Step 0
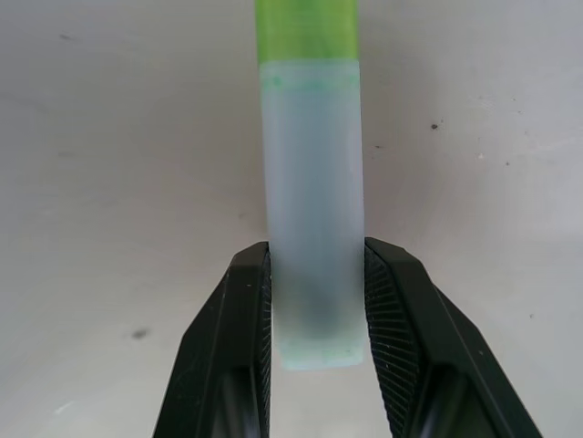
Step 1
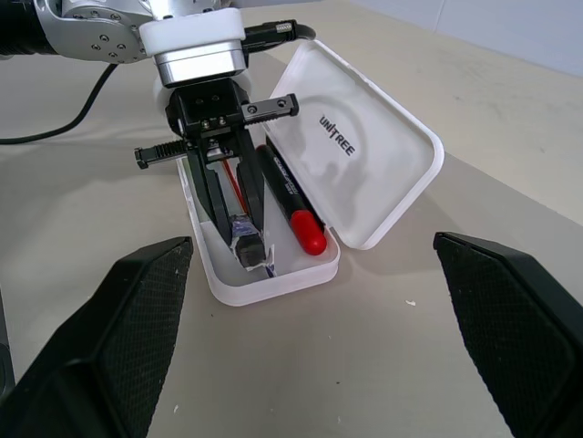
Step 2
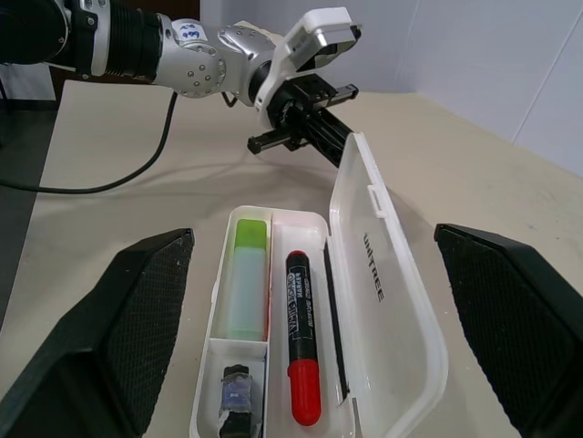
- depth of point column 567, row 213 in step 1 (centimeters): 29.2
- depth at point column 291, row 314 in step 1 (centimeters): 21.5
